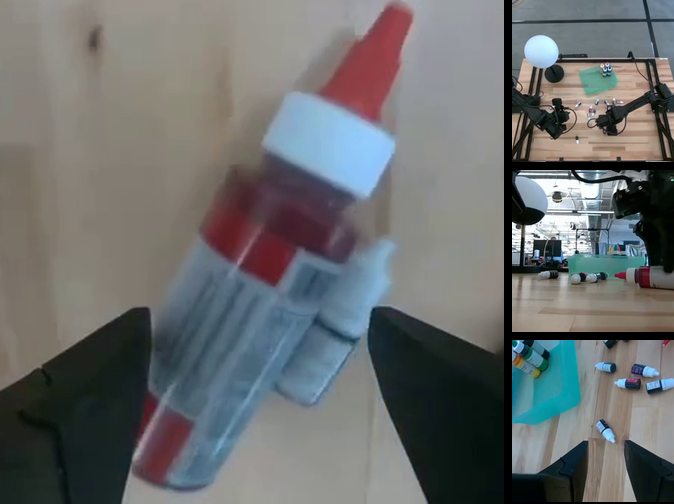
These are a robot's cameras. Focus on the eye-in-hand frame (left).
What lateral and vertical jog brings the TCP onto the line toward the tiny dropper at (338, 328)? Right 0.021 meters; down 0.008 meters
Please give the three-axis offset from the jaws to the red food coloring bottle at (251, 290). Left 0.003 meters; up 0.009 meters; back 0.002 meters
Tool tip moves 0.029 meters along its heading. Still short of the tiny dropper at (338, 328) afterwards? Nope
